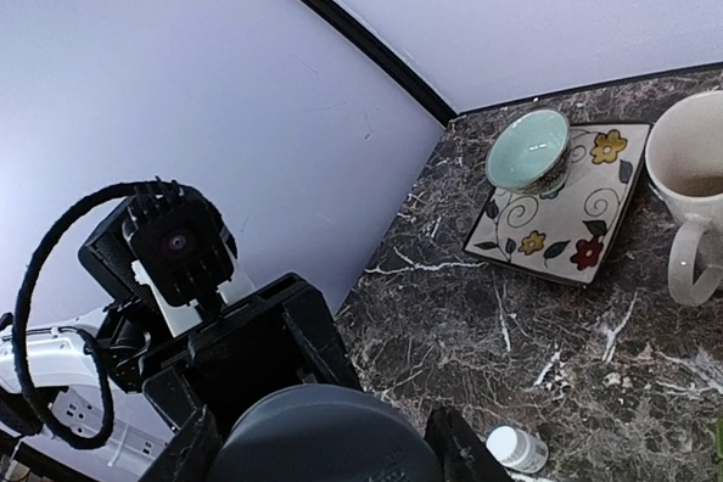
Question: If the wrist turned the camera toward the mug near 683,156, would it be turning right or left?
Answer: right

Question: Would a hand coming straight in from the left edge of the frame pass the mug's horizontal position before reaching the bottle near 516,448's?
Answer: no

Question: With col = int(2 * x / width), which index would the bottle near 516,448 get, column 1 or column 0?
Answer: column 1

